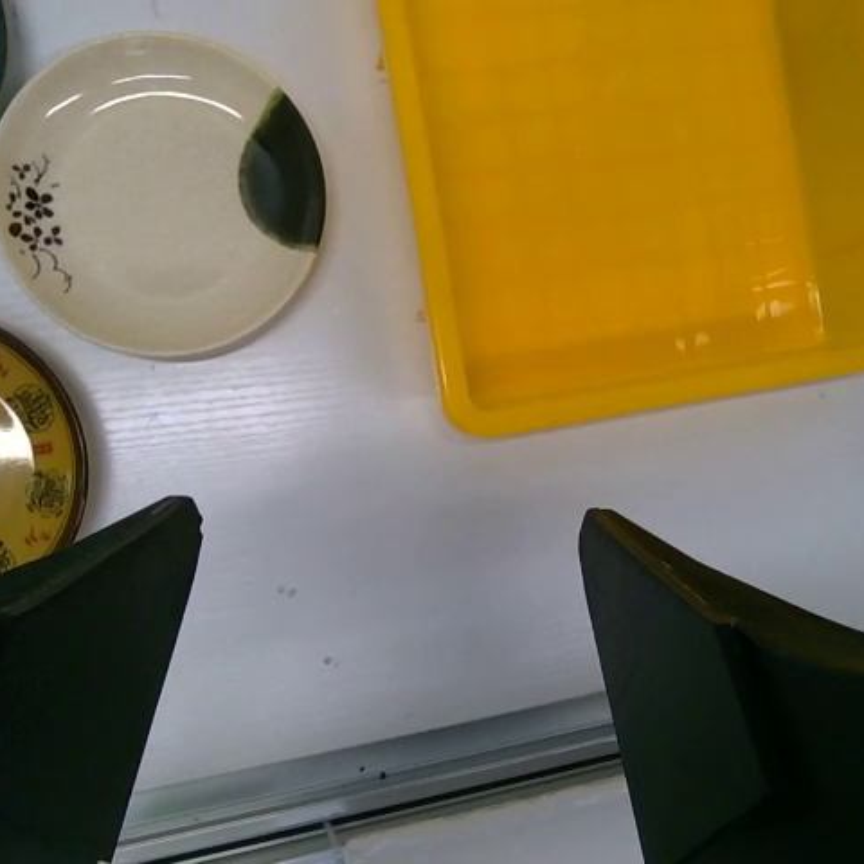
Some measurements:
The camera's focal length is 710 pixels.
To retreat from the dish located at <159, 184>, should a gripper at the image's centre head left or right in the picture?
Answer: right
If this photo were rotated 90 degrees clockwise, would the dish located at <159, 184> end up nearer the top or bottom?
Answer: top
